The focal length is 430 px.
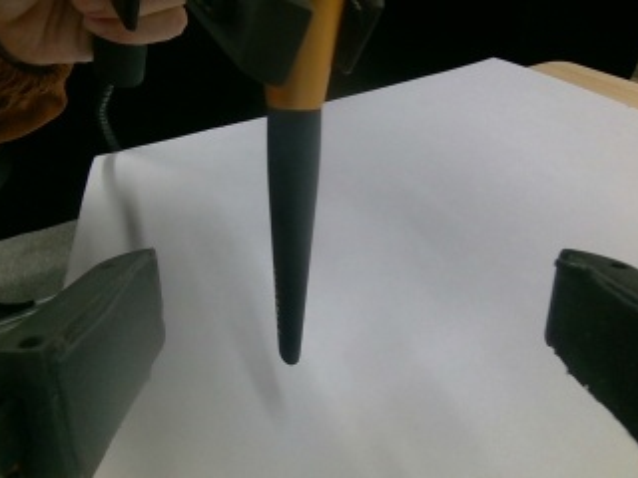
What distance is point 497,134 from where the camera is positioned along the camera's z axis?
1.278 ft

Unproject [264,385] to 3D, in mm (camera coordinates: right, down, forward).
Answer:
(-28, 74, 219)

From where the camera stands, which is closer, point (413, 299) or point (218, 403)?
point (218, 403)

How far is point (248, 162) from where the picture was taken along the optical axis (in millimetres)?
409

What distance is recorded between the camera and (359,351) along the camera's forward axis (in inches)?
8.93

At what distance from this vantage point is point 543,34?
105.0 cm

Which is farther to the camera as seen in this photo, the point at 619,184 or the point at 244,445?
the point at 619,184

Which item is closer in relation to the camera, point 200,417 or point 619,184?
point 200,417

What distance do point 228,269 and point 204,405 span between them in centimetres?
9.9

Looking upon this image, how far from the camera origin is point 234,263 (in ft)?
0.971

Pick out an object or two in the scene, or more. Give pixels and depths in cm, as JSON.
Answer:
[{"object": "dark tapered handle", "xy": [292, 234], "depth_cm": 14.0}]

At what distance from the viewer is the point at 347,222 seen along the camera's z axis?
0.316m

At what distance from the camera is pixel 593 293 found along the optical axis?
0.254 feet

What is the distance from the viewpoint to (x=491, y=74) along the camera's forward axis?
50.2 cm

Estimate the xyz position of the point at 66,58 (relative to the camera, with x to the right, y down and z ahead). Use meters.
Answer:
(-0.121, -0.087, 0.205)

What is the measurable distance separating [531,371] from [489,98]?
0.332m

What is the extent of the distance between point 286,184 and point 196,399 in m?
0.140

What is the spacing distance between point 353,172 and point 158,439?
250 millimetres
